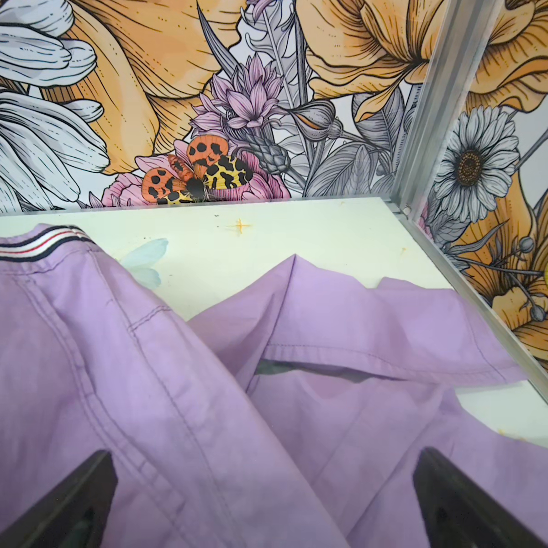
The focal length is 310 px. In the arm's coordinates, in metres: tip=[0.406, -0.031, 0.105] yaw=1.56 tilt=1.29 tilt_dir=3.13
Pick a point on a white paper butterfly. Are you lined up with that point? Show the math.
White paper butterfly: pixel (149, 254)
Where the gripper would land if lowered straight down: (264, 535)
Error right in the picture ≈ -0.129 m
Error up in the picture ≈ 0.234 m
Picture right, in the arm's axes = (cos(yaw), sin(yaw)) = (cos(1.56), sin(1.56)) = (0.011, 1.000)
Picture up, in the arm's axes = (-sin(yaw), cos(yaw)) = (-1.000, 0.011)
Move = error right × picture right + error up × picture up = -0.129 × (0.011, 1.000) + 0.234 × (-1.000, 0.011) = (-0.235, -0.126) m
Target = tip + move = (0.406, -0.031) + (-0.235, -0.126) = (0.171, -0.157) m
Length of the move = √((-0.235)² + (-0.126)²) = 0.267 m
Lined up (within 0.02 m)? 0.267 ≥ 0.02, so no
